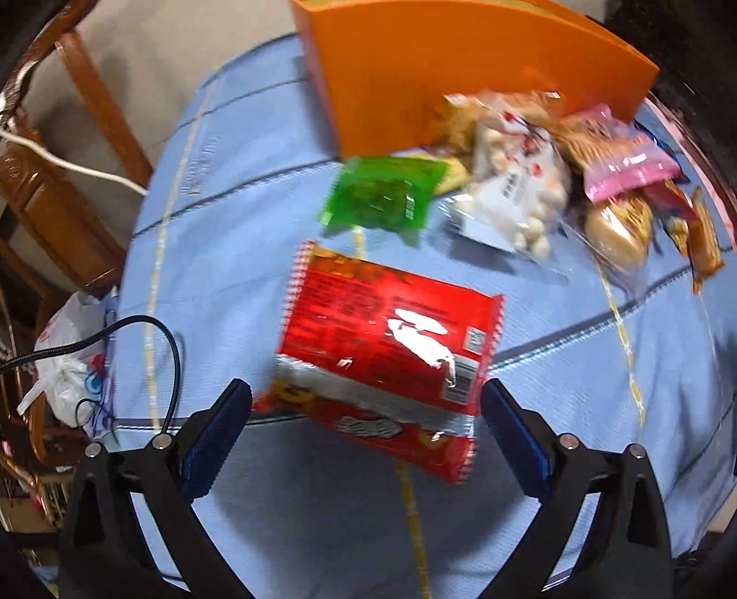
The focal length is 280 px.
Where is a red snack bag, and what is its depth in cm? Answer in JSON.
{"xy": [385, 354], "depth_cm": 11.9}
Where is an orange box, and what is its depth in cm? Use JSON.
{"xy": [382, 61], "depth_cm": 11.2}
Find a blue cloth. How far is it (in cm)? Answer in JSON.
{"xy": [303, 510], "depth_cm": 12.1}
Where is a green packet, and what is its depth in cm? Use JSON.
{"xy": [387, 192], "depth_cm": 14.5}
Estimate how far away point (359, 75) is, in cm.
11.9
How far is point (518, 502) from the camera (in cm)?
11.0
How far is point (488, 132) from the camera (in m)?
0.12
